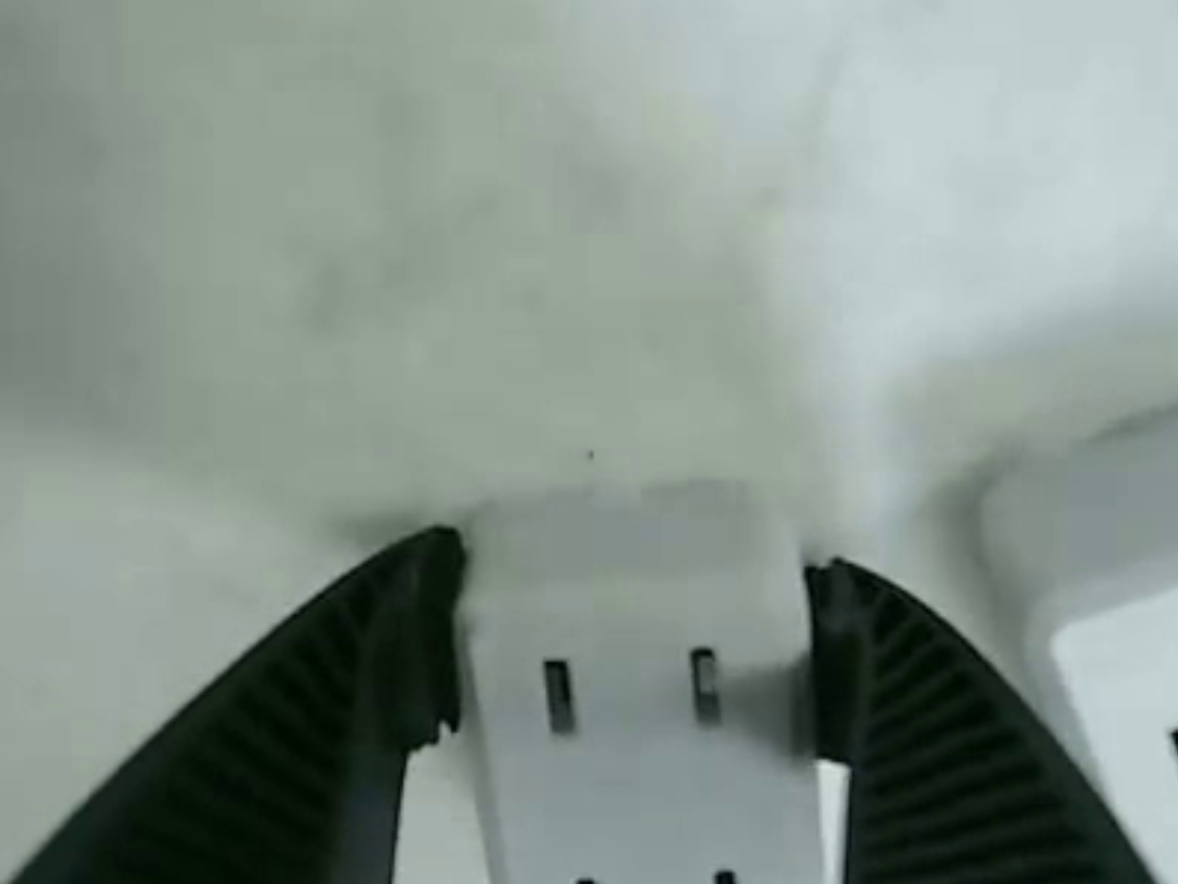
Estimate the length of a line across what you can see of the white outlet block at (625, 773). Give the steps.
Physical size ≈ 3.1 cm
Endpoints: (478, 784), (813, 760)
Apparent size = √((813 − 478)² + (784 − 760)²) = 336 px
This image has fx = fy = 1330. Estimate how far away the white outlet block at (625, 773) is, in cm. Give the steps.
Distance = focal length × physical size / apparent size = 1330 × 3.1 / 336 = 12.3 cm
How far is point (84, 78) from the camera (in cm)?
11.3
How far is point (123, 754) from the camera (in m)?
0.147
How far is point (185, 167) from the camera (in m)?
0.117
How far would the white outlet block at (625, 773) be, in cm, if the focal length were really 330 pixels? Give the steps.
Distance = focal length × physical size / apparent size = 330 × 3.1 / 336 = 3.0 cm
